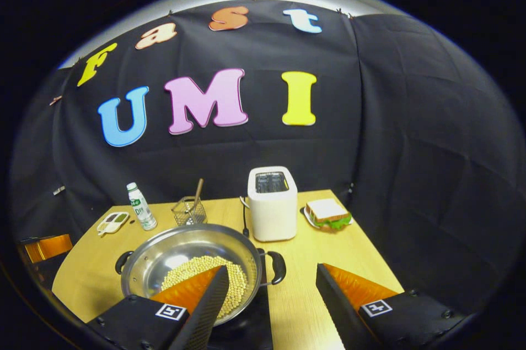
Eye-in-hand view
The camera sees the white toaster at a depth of 43.8 cm.
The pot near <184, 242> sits 37.7 cm from the camera.
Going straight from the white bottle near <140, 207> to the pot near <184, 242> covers 31.0 cm.
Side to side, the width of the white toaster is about 12.1 cm.
